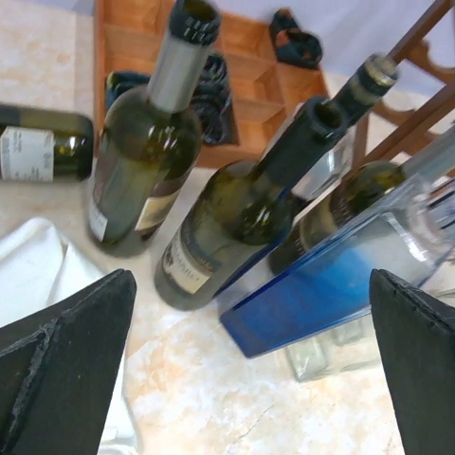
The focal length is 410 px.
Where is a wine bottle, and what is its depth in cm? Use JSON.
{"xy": [236, 223], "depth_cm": 29.2}
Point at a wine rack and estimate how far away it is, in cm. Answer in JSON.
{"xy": [269, 85], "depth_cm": 63.6}
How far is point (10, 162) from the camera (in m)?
0.390
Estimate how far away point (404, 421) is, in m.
0.116
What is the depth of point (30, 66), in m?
0.503
